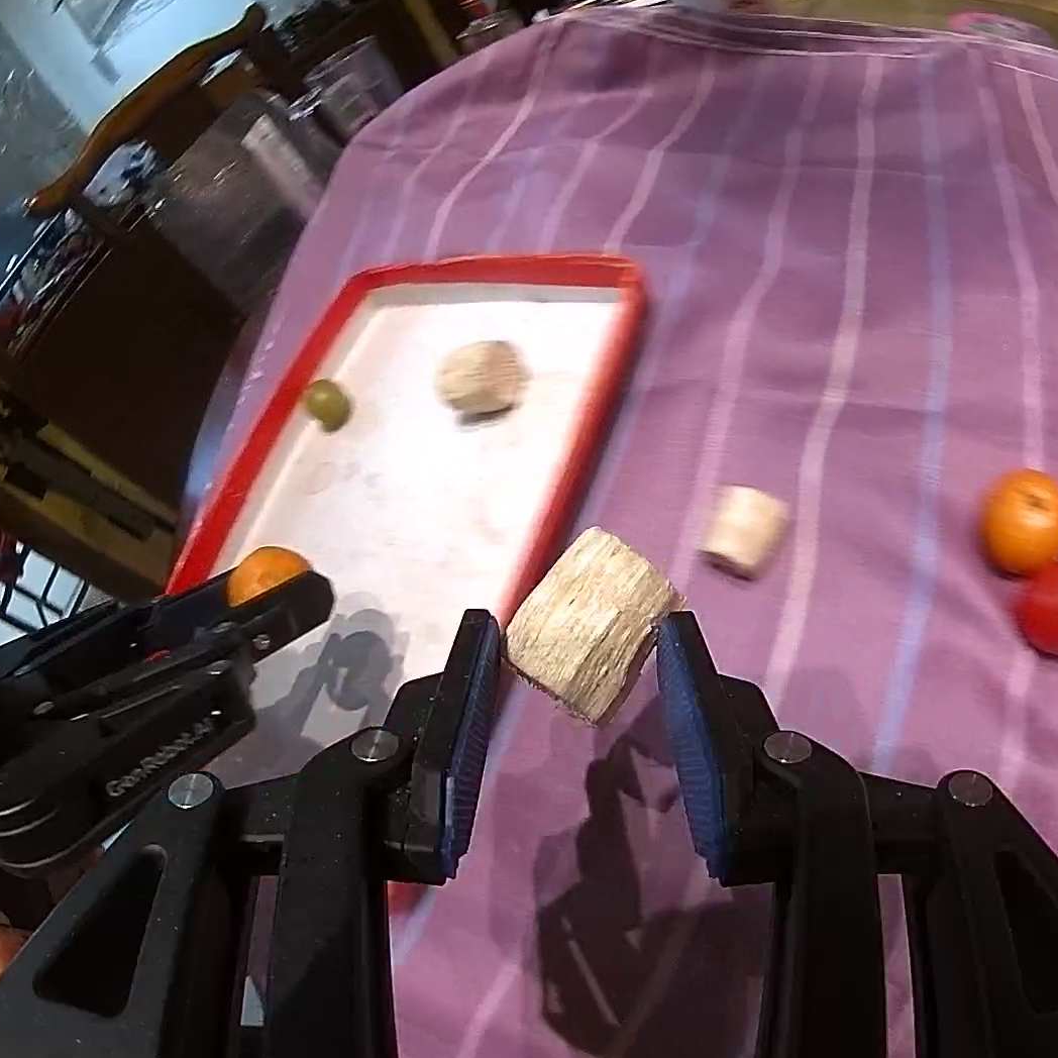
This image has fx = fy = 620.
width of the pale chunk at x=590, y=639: 2.7 centimetres
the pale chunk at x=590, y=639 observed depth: 11.7 centimetres
